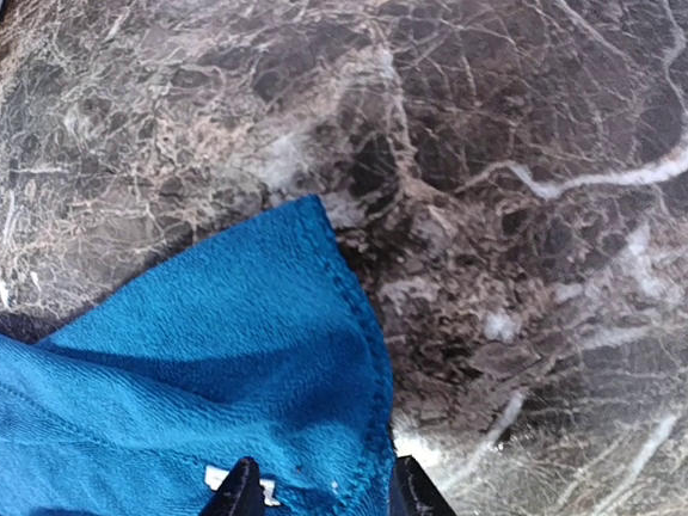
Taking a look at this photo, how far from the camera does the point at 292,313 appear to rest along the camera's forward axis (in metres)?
0.105

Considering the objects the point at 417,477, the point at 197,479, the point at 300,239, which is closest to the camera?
the point at 417,477

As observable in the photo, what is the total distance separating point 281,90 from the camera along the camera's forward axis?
0.335ft

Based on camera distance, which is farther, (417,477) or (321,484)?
(321,484)

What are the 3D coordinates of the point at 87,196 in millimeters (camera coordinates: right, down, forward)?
(-88, -22, 121)

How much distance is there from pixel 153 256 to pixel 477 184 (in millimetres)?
96

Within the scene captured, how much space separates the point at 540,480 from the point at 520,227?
75 mm

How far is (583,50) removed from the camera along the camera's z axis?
84 millimetres

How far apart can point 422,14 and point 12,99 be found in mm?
165

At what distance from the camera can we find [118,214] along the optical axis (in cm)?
11.9

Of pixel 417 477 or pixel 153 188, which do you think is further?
pixel 153 188

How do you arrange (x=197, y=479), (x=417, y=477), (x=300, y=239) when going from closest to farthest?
(x=417, y=477) < (x=300, y=239) < (x=197, y=479)

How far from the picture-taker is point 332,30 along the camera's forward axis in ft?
0.318

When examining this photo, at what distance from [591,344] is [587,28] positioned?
0.272 feet

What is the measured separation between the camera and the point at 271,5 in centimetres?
9.9

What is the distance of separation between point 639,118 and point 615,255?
0.119ft

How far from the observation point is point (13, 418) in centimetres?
13.5

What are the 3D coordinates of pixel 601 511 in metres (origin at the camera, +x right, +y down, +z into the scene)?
(0.085, 0.081, 0.097)

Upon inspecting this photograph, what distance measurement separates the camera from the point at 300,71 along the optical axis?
10.0 centimetres

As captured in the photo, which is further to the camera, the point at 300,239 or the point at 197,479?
the point at 197,479

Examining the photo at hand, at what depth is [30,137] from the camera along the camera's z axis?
0.410 feet

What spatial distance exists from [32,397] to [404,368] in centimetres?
15.0

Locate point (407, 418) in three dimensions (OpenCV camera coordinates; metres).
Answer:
(0.018, 0.044, 0.107)
